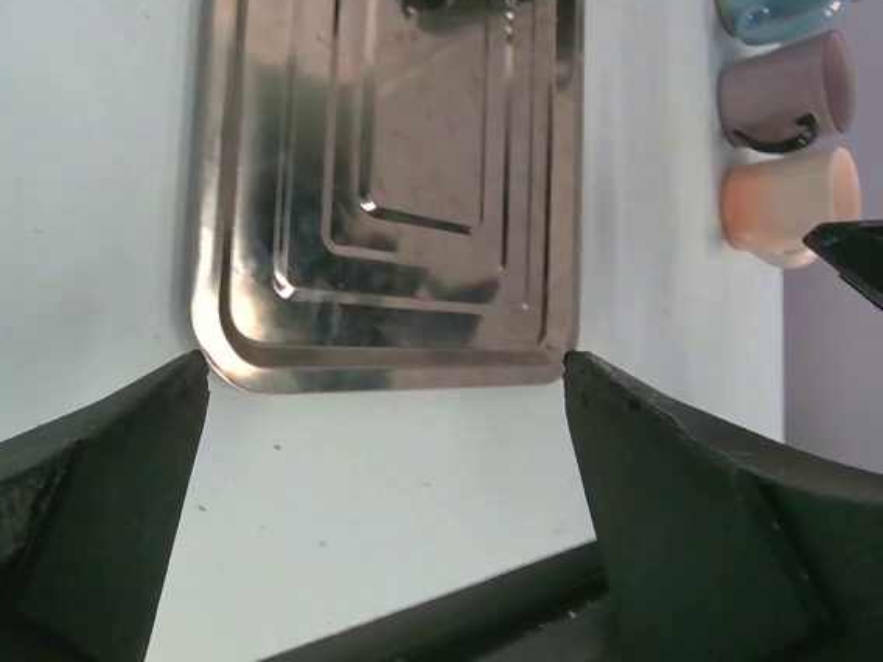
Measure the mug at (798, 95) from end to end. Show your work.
Real size ≈ 11.9 cm
Opposite edges: (722, 121), (853, 77)
Size in the image = sqrt((853 - 722)^2 + (121 - 77)^2) = 138 px
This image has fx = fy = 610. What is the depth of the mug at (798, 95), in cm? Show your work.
Depth = focal length * real size / size in the image = 610 * 11.9 / 138 = 52.6 cm
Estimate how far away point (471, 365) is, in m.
0.333
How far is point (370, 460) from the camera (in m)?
0.296
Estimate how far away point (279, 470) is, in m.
0.264
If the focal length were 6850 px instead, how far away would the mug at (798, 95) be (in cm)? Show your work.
Depth = focal length * real size / size in the image = 6850 * 11.9 / 138 = 590.7 cm
